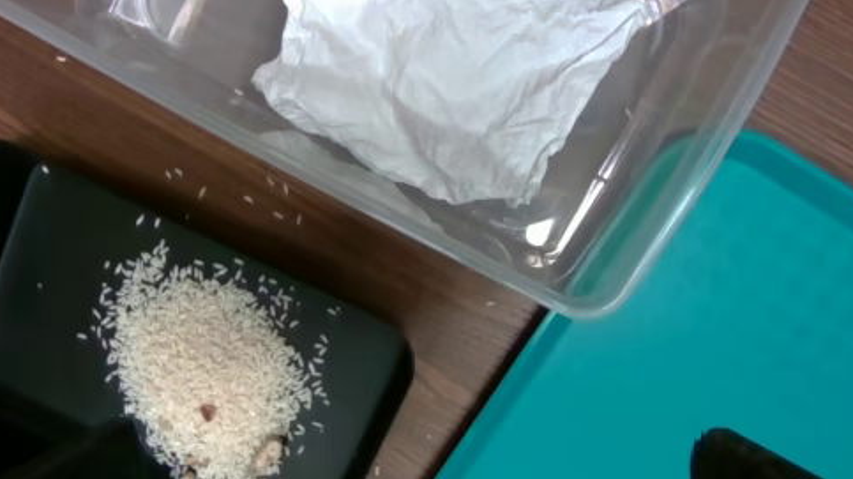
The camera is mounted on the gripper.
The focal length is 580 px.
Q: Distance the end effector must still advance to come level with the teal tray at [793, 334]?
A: 19.6 centimeters
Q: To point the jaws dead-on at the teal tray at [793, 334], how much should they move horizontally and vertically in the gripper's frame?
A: right: 20.9 centimeters, down: 11.2 centimeters
